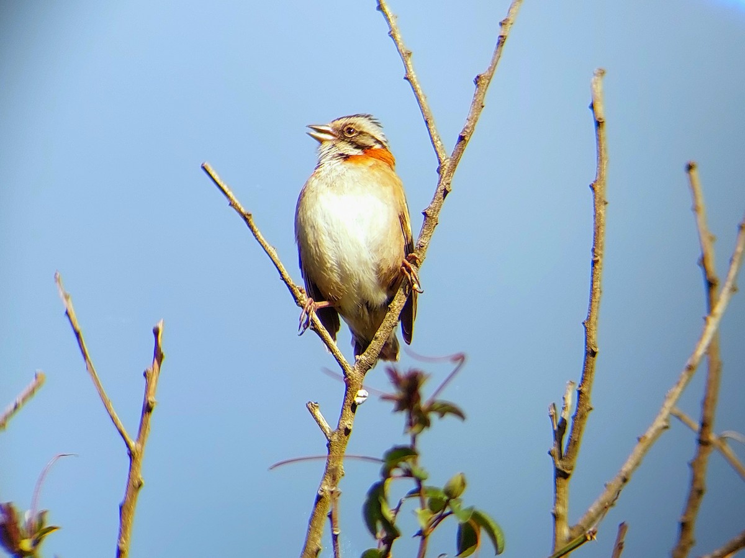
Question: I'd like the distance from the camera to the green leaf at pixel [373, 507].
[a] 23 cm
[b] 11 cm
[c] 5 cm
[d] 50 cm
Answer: [d]

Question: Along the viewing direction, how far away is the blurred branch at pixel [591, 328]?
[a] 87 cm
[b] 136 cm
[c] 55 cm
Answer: [c]

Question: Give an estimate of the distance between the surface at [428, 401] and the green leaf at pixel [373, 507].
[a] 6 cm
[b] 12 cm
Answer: [a]

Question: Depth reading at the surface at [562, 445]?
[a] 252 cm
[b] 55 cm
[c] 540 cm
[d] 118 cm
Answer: [b]

